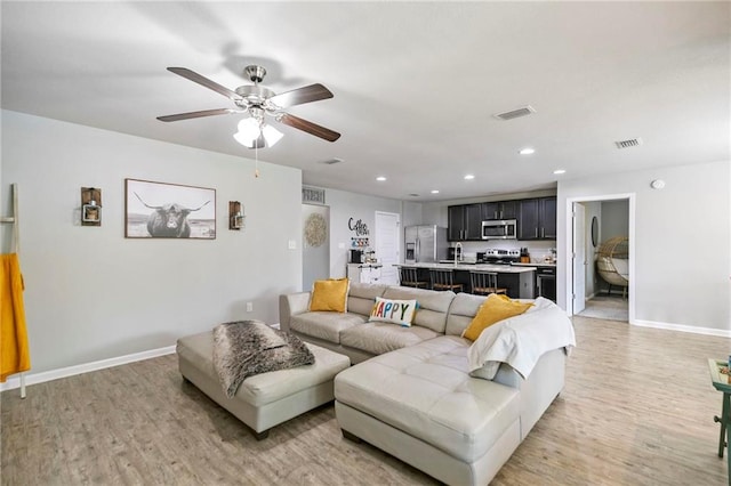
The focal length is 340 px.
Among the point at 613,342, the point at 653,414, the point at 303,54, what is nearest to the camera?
the point at 303,54

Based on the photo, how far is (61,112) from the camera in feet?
9.76

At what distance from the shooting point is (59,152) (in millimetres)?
3203

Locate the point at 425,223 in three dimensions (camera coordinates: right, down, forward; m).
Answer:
(1.68, -0.56, 9.45)

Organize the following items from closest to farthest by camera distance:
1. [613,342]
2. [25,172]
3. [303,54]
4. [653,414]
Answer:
[303,54] < [653,414] < [25,172] < [613,342]

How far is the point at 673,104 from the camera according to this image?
8.83 feet

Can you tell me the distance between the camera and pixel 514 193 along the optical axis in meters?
7.59

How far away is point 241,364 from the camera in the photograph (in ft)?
7.59

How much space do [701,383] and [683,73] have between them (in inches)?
107

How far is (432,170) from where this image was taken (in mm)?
5219

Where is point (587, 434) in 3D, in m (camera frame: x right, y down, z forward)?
(1.50, 1.29, 2.27)

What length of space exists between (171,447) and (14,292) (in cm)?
191

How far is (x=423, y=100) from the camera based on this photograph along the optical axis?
2.67m

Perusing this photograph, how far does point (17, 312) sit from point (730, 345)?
7.51 metres

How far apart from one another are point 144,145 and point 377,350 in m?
3.32

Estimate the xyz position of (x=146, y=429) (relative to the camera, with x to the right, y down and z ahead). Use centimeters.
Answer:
(-152, 130, 235)

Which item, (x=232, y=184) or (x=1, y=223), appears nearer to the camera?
(x=1, y=223)

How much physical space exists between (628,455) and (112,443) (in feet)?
10.7

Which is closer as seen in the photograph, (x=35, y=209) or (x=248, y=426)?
(x=248, y=426)

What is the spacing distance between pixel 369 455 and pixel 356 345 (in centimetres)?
123

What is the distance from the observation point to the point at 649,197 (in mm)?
5066

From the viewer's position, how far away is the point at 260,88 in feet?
6.97

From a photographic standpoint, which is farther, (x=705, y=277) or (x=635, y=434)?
(x=705, y=277)
